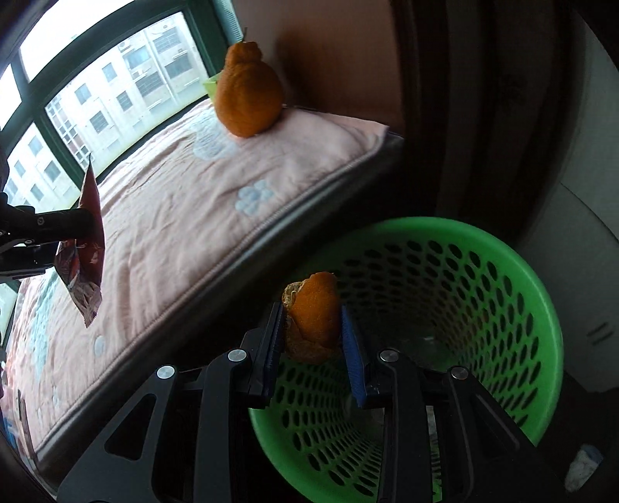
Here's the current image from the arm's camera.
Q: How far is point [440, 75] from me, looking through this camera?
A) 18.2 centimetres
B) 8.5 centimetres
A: A
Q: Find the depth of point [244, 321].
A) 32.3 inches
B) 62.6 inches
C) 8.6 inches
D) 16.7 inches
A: C
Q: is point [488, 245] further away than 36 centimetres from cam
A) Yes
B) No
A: B
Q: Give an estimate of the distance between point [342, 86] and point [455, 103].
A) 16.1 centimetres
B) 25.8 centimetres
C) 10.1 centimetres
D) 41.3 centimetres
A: A
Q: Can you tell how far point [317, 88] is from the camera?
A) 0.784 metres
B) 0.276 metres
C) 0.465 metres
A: B
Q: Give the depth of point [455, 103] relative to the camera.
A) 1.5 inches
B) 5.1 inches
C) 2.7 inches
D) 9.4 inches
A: D
